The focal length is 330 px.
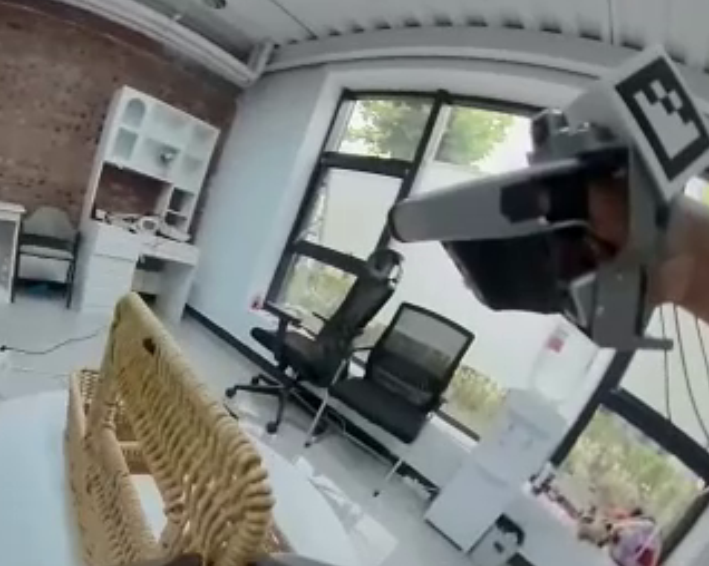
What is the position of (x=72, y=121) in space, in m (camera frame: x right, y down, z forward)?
(-2.129, -1.552, 2.170)

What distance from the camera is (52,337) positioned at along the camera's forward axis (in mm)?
1508

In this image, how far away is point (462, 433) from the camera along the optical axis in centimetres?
209.5

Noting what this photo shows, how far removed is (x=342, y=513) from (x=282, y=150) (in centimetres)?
288.0

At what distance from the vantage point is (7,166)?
1797mm

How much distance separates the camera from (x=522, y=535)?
1506 millimetres

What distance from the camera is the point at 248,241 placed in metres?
3.063

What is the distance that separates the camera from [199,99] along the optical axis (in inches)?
121.61

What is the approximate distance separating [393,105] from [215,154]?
178.8cm

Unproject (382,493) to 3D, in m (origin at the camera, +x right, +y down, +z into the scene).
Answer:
(0.220, 1.107, 1.645)

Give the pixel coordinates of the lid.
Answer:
(175, 446)

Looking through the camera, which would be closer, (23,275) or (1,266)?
(1,266)

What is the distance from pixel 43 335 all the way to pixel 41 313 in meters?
0.425

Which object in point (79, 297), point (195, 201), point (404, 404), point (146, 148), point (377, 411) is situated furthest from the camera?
point (195, 201)

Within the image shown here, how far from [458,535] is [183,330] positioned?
2.623m

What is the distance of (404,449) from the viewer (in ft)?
6.567

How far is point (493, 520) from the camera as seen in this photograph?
143.6cm

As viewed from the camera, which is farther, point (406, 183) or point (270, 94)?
point (270, 94)
